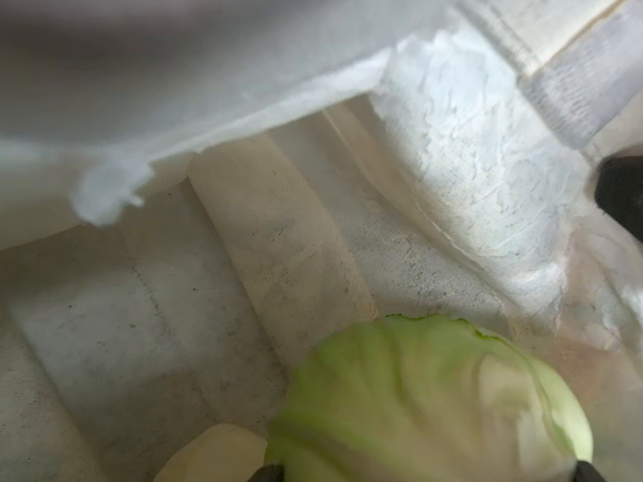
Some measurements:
> What's the distance to the cabbage at 429,404 from the camera position?
3.1 inches
> Is the camera closer to point 582,242 than to point 624,5?
no
> What's the range from the camera to point 589,46?
3.1 inches
> Which sits in front relative to the camera, point 504,465 or point 639,320?
point 504,465
